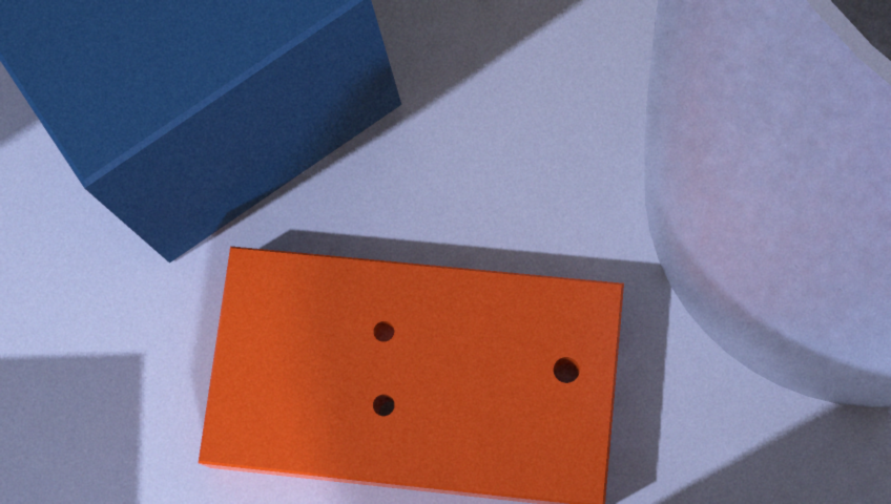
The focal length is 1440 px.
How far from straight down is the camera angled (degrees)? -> Around 14°
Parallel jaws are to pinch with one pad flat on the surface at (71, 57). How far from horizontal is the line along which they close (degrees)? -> Around 90°
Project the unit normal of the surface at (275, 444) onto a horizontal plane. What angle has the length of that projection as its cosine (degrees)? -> Around 90°
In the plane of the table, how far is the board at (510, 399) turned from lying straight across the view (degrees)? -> Around 6°
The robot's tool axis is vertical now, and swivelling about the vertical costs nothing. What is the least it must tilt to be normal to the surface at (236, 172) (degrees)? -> Around 90°
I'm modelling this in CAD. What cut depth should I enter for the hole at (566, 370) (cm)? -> Around 1 centimetre
